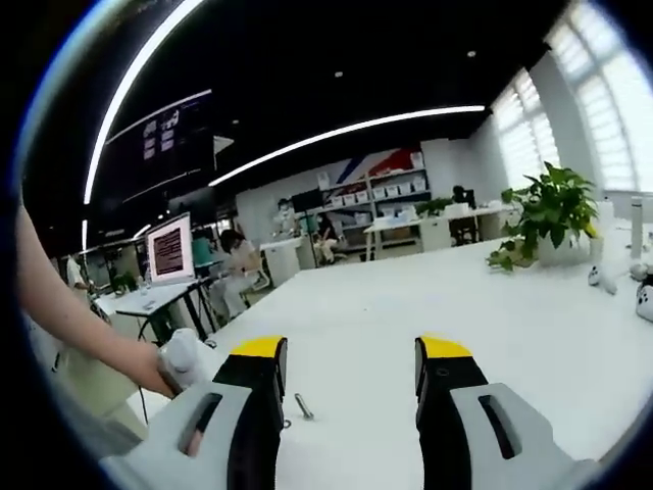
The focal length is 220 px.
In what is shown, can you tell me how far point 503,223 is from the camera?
99.54 inches

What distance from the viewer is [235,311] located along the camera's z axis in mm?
2333

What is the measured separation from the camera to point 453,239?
367.9cm

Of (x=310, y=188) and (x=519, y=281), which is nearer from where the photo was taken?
(x=519, y=281)

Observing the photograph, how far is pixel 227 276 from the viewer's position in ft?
7.97

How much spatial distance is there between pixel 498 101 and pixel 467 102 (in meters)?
0.70

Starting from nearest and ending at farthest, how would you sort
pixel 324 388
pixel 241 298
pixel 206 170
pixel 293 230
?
1. pixel 324 388
2. pixel 206 170
3. pixel 241 298
4. pixel 293 230

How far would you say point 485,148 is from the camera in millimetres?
3961

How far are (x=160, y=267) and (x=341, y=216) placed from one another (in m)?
5.40

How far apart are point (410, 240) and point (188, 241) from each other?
15.500 feet

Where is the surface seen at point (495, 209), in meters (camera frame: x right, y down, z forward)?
(2.357, -0.530, 2.757)

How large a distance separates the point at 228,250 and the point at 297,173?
4.08 metres

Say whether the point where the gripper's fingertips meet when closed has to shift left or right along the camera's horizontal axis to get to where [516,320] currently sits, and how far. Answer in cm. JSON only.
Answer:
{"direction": "right", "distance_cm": 37.3}

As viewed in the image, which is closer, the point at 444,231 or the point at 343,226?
the point at 444,231

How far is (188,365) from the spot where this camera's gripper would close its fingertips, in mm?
183

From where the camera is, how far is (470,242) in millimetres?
3660

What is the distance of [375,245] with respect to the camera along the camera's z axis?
15.481 ft

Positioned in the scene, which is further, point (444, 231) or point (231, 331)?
point (444, 231)

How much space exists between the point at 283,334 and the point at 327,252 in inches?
164.35

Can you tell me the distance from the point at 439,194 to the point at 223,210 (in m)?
6.13

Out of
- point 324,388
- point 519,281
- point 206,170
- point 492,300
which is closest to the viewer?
point 324,388

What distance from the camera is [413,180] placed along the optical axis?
5.27 meters

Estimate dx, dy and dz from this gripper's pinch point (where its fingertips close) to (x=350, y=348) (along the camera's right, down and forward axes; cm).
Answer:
(0.2, 17.9, 31.5)

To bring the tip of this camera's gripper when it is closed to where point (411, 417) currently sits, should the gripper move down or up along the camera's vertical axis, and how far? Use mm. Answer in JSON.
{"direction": "down", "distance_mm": 192}

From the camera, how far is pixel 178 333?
0.17 metres

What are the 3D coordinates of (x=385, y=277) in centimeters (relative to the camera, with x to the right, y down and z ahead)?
(17.0, 14.0, 89.0)

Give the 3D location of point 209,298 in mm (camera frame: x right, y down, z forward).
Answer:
(-1666, 678, 2229)
